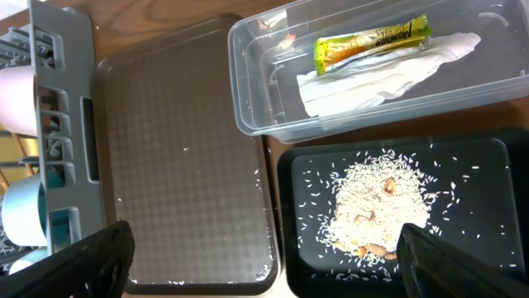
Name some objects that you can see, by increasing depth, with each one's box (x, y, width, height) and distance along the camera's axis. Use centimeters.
1. black tray: [278, 129, 251, 168], 30.1 cm
2. white tissue: [297, 33, 184, 84], 31.4 cm
3. yellow snack wrapper: [314, 14, 118, 61], 33.1 cm
4. brown nut: [384, 178, 12, 17], 33.1 cm
5. brown nut: [365, 243, 22, 14], 33.1 cm
6. pile of white rice: [320, 150, 116, 104], 33.5 cm
7. clear plastic container: [228, 0, 301, 143], 36.7 cm
8. light blue cup: [2, 171, 67, 75], 37.0 cm
9. pink cup: [0, 66, 37, 71], 39.0 cm
10. brown baking tray: [93, 16, 186, 280], 41.6 cm
11. gray dish rack: [0, 0, 105, 255], 43.8 cm

